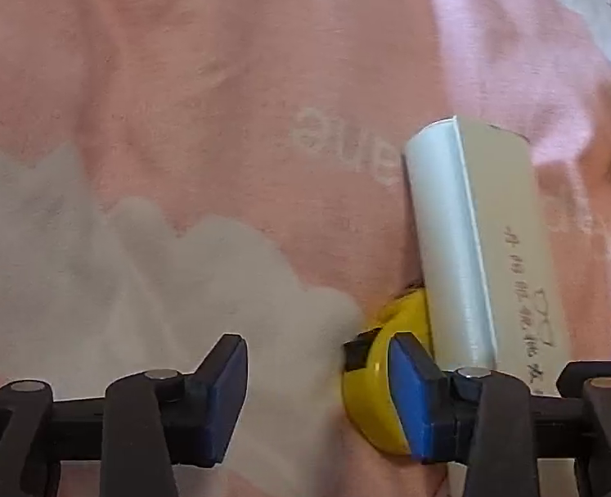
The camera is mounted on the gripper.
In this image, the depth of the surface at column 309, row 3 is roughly 0.24 metres.
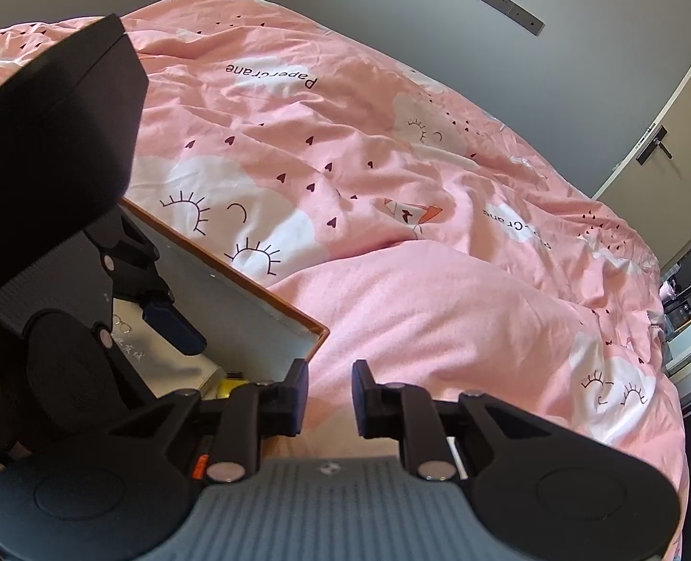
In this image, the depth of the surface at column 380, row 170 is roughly 0.51 metres.
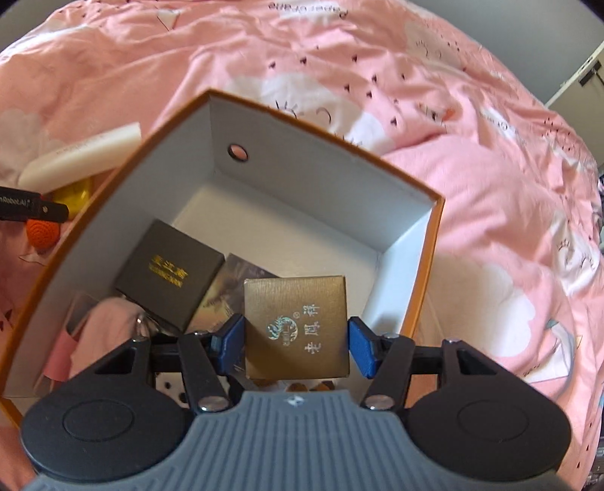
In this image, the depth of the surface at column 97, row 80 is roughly 0.26 metres.
